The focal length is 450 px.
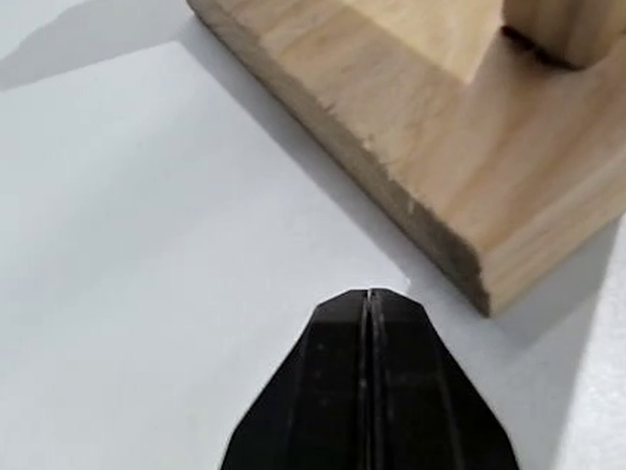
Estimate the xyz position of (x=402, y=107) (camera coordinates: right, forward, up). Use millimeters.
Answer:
(21, 104, 29)

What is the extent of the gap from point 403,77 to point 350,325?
2.54 inches

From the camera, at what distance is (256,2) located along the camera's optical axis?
150 millimetres

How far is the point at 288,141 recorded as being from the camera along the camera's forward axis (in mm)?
142

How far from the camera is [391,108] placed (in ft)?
0.34

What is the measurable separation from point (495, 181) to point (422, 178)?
0.57 inches

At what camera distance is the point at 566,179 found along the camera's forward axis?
3.11 inches

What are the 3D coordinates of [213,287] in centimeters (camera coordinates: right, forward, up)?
(-2.6, 12.3, -1.4)

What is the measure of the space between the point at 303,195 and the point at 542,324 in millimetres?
72

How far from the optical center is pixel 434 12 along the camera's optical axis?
4.61 inches

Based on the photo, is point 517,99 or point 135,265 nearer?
point 517,99

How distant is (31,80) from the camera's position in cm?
20.6

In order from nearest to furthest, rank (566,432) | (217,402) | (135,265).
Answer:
(566,432)
(217,402)
(135,265)

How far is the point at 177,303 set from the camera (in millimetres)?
123

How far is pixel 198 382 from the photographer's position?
0.11 meters

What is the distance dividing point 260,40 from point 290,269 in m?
0.07

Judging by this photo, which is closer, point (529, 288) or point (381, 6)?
point (529, 288)

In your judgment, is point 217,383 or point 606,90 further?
point 217,383

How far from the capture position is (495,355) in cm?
8.8

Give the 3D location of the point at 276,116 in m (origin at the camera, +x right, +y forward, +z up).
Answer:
(-0.011, 0.150, 0.037)

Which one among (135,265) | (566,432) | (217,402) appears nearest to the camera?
(566,432)
